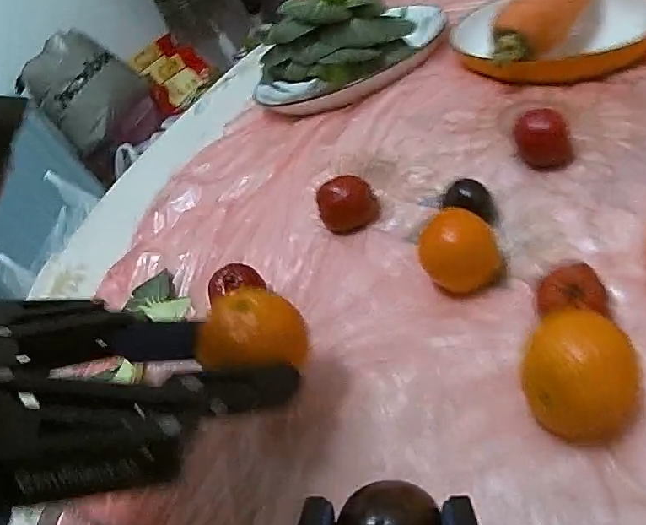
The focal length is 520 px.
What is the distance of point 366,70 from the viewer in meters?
0.412

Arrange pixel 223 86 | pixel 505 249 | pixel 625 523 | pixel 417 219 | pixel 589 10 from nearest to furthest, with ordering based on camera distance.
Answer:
pixel 625 523, pixel 505 249, pixel 417 219, pixel 589 10, pixel 223 86

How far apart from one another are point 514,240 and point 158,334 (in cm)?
16.6

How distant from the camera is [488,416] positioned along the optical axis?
0.178m

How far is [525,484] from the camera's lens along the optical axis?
0.497 ft

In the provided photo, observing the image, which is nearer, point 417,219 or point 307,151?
point 417,219

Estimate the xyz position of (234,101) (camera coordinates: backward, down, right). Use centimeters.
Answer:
(-57.4, -18.7, -10.3)

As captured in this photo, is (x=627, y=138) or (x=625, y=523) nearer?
(x=625, y=523)

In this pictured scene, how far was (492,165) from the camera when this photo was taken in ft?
0.920

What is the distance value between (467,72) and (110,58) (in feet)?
4.567

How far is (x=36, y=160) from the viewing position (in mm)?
1309

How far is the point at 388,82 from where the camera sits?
0.402 m

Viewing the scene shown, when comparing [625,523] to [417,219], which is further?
[417,219]

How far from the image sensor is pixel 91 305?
0.703 feet

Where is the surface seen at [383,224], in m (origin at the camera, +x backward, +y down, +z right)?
(-0.288, -0.021, 0.033)

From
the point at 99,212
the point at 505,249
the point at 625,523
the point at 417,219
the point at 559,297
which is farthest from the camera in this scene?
the point at 99,212

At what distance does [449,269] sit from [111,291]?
26.5 centimetres

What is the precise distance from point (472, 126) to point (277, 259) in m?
0.146

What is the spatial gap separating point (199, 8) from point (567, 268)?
1.900 metres

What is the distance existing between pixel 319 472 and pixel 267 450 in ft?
0.105

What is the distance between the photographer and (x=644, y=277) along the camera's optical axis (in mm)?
187

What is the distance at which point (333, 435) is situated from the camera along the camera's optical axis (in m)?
0.206

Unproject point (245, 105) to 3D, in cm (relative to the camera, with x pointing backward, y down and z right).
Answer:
(-51.5, -16.2, -8.1)
